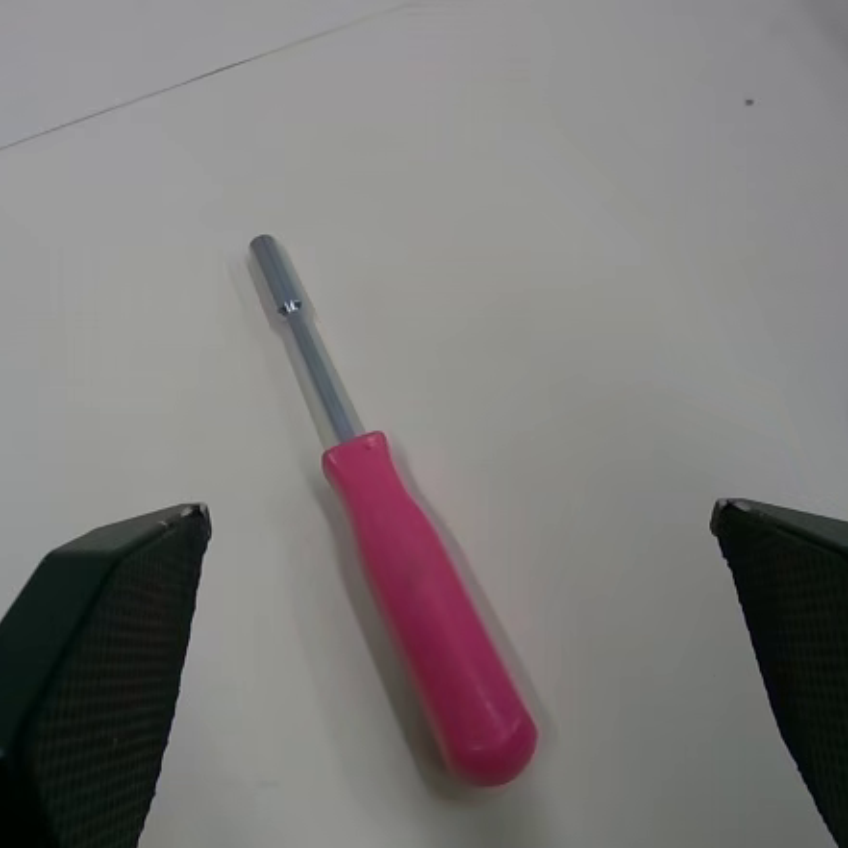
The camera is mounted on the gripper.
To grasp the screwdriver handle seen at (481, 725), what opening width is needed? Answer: Maybe 18 millimeters.
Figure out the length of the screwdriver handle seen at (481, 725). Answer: I'd say 86 millimeters.
